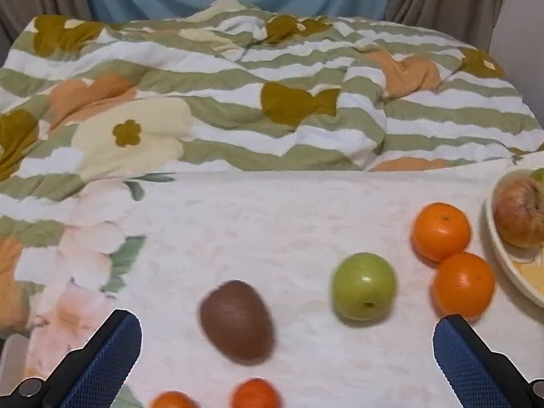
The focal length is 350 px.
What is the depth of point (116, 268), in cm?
30.6
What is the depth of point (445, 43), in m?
1.030
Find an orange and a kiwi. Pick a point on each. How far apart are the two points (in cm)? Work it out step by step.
Orange: at (464, 278), depth ≈ 25.3 cm
Kiwi: at (236, 321), depth ≈ 24.2 cm
Gap in the image plane ≈ 18.3 cm
Depth gap = 25.3 − 24.2 = 1.1 cm
Distance = √(gap in the image plane² + depth gap²) = √(18.3² + 1.1²) = 18.3 cm
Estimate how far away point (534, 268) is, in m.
0.299
